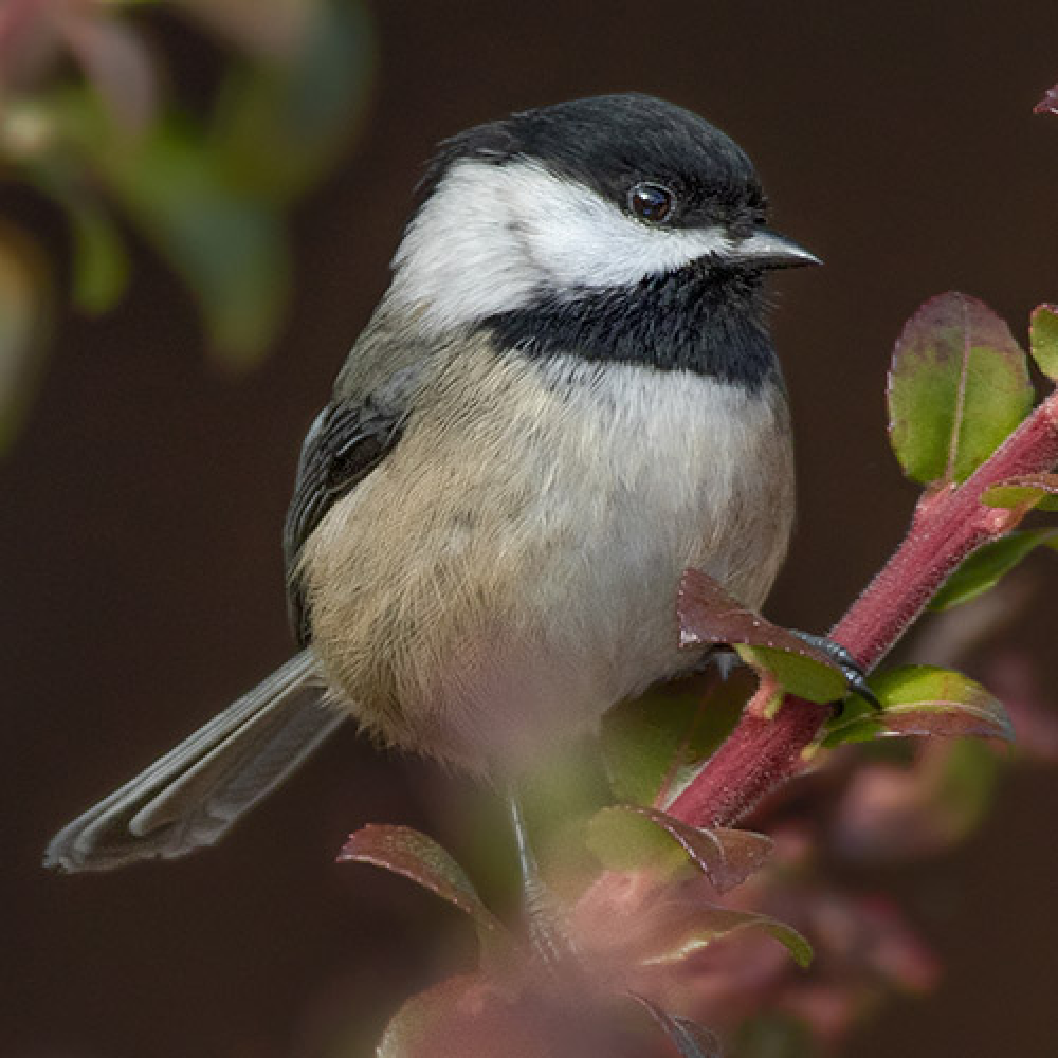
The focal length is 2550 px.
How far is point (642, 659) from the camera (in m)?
0.238
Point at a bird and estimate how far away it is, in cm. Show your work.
Position in the image: (515, 468)
Opposite edges: (172, 855), (731, 144)
Size in the image = sqrt((731 - 172)^2 + (855 - 144)^2) = 904 px
Actual size: about 8.5 cm
Depth = focal length * actual size / size in the image = 2550 * 8.5 / 904 = 24.0 cm
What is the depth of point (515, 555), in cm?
23.0
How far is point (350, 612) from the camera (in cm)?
25.2
